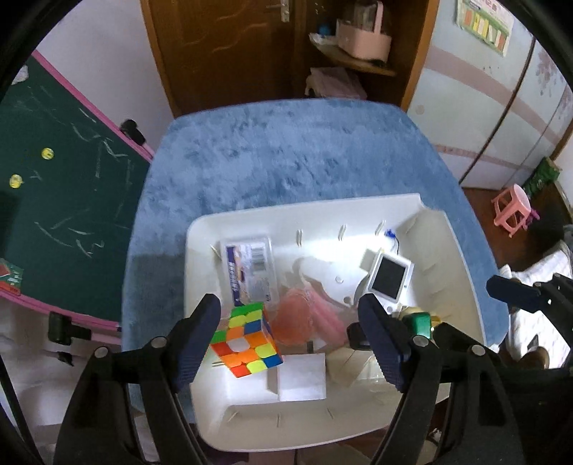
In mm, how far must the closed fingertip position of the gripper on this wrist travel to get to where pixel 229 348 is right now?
99

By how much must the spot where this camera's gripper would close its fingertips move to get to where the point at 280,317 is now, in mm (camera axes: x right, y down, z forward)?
(-7, 51, 101)

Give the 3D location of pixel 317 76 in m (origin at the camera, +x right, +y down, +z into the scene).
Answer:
(0.164, -0.877, 0.937)

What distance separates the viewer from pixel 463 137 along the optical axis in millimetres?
822

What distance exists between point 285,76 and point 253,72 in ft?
0.649

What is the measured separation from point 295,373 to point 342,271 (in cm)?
13.4

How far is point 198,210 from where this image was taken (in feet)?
1.084

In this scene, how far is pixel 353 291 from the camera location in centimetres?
25.3

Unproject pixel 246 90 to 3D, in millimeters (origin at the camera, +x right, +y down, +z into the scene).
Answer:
(-260, -948, 1152)

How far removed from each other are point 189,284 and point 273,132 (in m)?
0.354

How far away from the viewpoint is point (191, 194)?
0.346 m

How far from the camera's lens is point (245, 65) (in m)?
0.991

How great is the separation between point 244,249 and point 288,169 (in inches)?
7.55

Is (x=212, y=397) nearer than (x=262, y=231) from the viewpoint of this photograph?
Yes

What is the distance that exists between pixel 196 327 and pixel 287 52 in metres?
1.404

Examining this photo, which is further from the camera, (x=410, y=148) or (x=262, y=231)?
(x=410, y=148)

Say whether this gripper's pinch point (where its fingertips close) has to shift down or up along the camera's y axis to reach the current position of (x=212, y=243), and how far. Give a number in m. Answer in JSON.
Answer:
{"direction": "up", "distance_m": 0.031}

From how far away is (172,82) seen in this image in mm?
978

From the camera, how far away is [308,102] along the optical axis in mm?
485

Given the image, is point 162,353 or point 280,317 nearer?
point 162,353

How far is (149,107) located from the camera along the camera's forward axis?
88.4 centimetres

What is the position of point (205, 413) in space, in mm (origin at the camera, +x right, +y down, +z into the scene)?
(-75, 160, 146)

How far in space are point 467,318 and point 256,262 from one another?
10.32 inches

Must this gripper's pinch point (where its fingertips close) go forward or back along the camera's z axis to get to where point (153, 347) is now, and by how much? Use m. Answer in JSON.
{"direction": "back", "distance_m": 0.061}

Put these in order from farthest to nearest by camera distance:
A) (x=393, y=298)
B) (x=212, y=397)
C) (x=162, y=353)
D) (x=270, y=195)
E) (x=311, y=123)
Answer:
1. (x=311, y=123)
2. (x=270, y=195)
3. (x=393, y=298)
4. (x=212, y=397)
5. (x=162, y=353)

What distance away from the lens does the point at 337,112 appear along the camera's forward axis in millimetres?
462

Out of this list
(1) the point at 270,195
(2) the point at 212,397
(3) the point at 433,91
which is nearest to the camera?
(2) the point at 212,397
